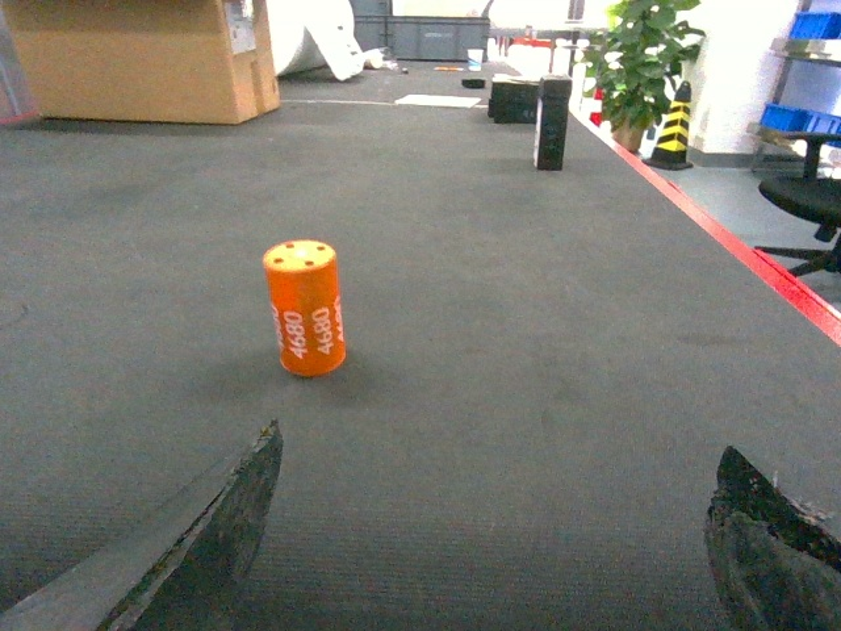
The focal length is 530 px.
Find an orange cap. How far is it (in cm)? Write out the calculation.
Pixel: (305, 309)
Endpoints: (297, 239), (314, 376)
Span in pixels = √((314 - 297)² + (376 - 239)²) = 138 px
Real span ≈ 9.2 cm
Depth = focal length × real span / span in pixels = 530 × 9.2 / 138 = 35.3 cm
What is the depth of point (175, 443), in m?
0.30
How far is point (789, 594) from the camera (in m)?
0.07
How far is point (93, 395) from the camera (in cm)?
33.9
